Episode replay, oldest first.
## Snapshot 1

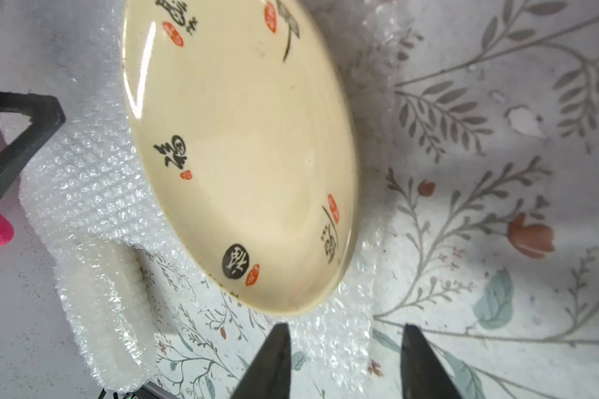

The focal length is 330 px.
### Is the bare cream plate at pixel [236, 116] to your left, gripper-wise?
yes

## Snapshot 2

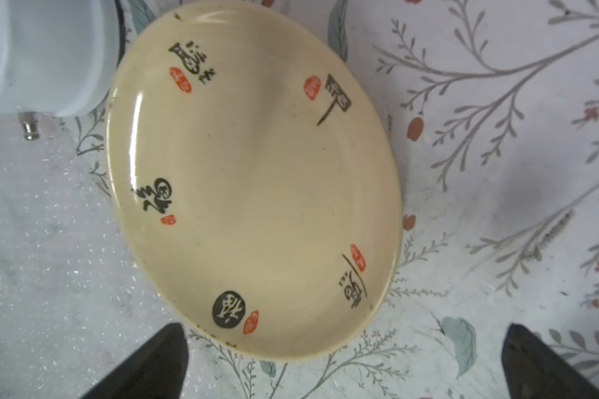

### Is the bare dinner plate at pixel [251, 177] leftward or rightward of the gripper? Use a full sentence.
Relative to the gripper, the bare dinner plate at pixel [251, 177] is on the left.

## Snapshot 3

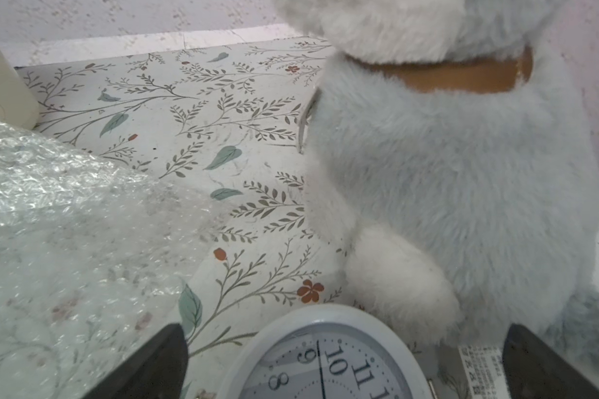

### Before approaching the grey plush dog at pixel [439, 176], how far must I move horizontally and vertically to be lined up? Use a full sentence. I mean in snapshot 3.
The lateral and vertical move bringing the gripper in line with the grey plush dog at pixel [439, 176] is 3.4 centimeters to the right and 2.9 centimeters up.

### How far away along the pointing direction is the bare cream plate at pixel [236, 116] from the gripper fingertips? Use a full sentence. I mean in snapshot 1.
The approach-axis offset between the TCP and the bare cream plate at pixel [236, 116] is 7.2 centimeters.

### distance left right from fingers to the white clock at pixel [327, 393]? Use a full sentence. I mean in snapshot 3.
The left/right gap between the gripper fingers and the white clock at pixel [327, 393] measures 0.8 centimeters to the left.

